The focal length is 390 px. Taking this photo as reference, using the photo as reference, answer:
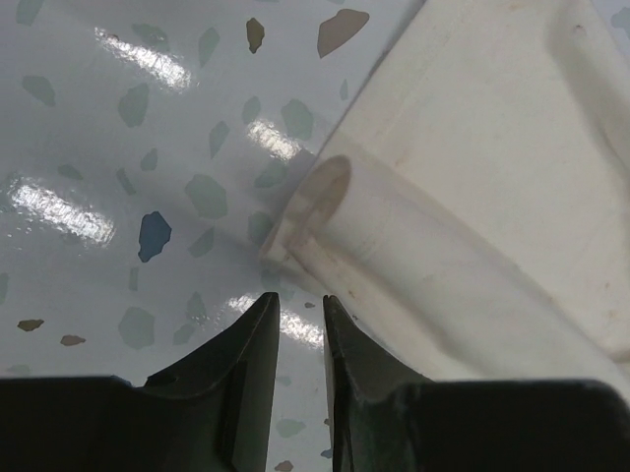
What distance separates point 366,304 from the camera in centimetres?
19.2

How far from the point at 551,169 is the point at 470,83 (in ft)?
0.234

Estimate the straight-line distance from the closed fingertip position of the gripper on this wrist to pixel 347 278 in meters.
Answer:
0.043

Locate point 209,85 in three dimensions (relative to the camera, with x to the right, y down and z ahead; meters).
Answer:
(-0.044, -0.061, 0.151)

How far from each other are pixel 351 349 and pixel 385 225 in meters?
0.093

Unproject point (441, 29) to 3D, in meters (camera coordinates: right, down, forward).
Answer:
(0.054, -0.095, 0.172)

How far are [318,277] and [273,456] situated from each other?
103 millimetres

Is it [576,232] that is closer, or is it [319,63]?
[319,63]

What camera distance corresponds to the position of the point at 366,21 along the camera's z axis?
16.2 cm

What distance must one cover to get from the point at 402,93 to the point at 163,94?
0.334 feet

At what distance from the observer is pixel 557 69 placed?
0.638ft

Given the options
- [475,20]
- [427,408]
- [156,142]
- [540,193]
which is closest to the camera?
[427,408]

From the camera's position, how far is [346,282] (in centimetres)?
18.6

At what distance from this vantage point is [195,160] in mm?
157

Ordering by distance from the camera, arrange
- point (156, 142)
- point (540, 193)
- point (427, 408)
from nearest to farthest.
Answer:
point (427, 408) < point (156, 142) < point (540, 193)

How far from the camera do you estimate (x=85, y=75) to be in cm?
13.9

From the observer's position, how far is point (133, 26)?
0.457 feet

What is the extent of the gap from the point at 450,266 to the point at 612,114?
0.430 feet

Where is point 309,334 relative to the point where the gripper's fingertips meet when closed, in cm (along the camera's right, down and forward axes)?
(0.2, 2.3, 4.3)

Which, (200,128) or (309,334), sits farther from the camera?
(309,334)

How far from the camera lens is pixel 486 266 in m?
0.203

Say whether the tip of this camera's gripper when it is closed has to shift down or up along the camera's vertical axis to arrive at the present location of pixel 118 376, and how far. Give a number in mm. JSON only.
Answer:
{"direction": "down", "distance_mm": 37}

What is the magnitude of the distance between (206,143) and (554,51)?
177mm

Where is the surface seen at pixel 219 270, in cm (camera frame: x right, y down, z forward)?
(-4.5, 1.4, 17.1)

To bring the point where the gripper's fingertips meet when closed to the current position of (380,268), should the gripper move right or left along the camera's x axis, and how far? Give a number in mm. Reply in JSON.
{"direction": "right", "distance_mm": 36}

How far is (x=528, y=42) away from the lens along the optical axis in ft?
0.610

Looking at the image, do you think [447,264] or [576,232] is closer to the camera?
[447,264]
